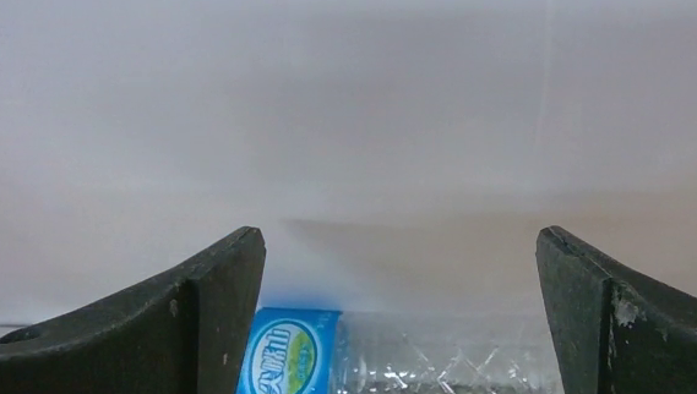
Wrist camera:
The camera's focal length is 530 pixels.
Tell me how far it is between the spot at pixel [604, 388] and the spot at pixel [233, 251]. Measure in mm. Roughly is fine. Leave out the unit.
Answer:
87
distance the spot at pixel [507, 263] and the spot at pixel [615, 332]
Measure in mm. Roughly is fine. Leave out the unit.
Answer:
102
From the spot at pixel [568, 386], how far is the spot at pixel [592, 255] in mm? Roughly is fine. Leave out the unit.
Answer:
34
